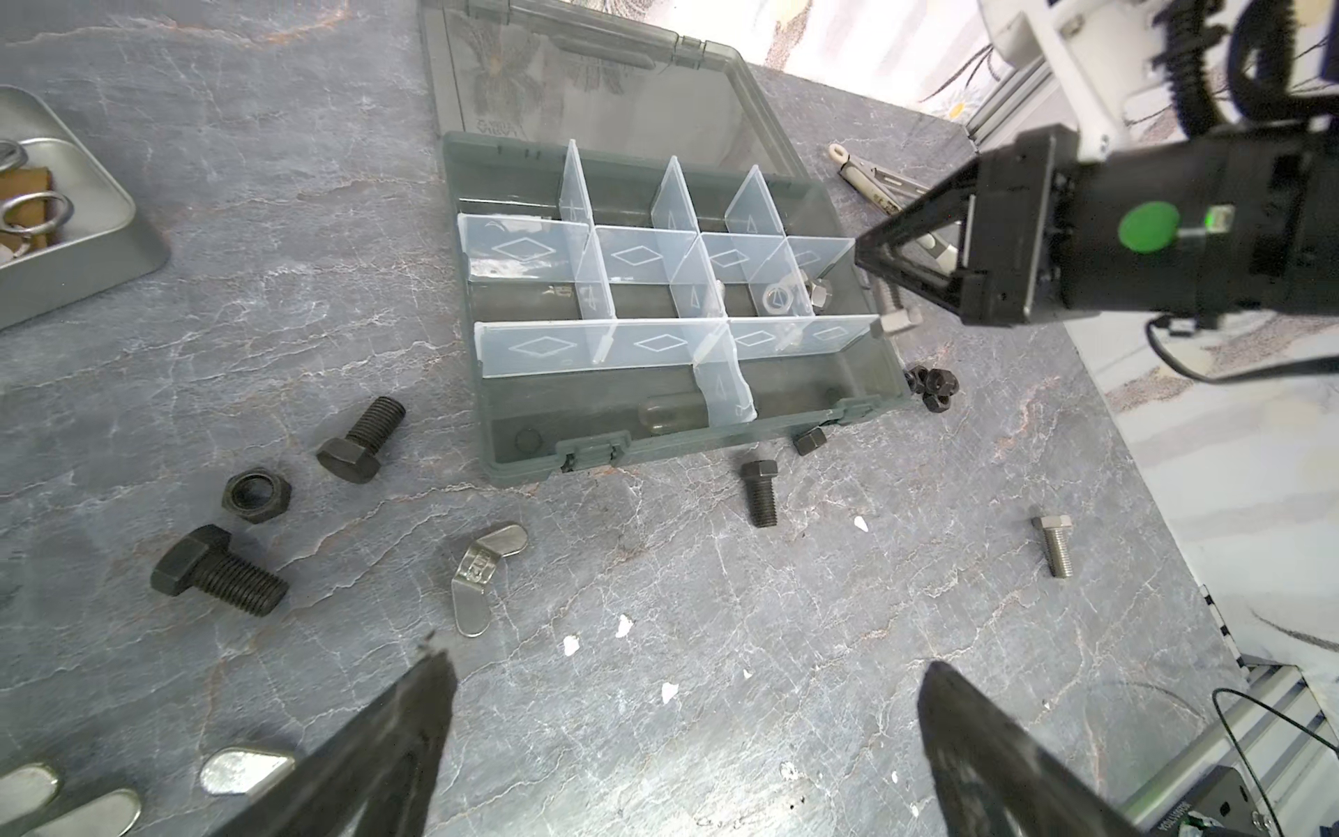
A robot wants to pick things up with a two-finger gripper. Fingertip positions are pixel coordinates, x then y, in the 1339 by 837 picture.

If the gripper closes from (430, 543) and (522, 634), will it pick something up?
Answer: Yes

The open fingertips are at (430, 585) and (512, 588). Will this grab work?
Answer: Yes

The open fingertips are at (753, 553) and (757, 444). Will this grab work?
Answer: No

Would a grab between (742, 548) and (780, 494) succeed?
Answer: No

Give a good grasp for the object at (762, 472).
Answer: [[722, 495], [783, 506]]

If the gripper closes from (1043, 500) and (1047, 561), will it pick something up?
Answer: No

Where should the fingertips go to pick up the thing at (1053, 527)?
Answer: [[1018, 529], [1077, 557]]

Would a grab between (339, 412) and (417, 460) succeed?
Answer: Yes

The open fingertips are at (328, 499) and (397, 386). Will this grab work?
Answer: Yes

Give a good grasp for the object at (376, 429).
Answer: [[322, 427], [412, 453]]

